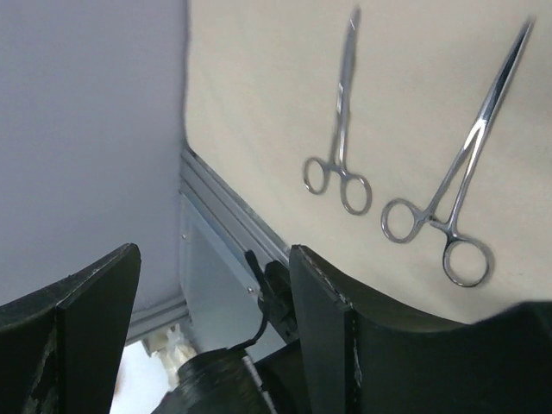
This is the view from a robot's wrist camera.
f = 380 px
Prompt: How far away along the pointing direction is the clamps near <340, 129> from the gripper fingertips?
Response: ~11.5 cm

Prompt: Can you confirm the clamps near <340, 129> lies to the right of the end effector? Answer yes or no.
Response: Yes

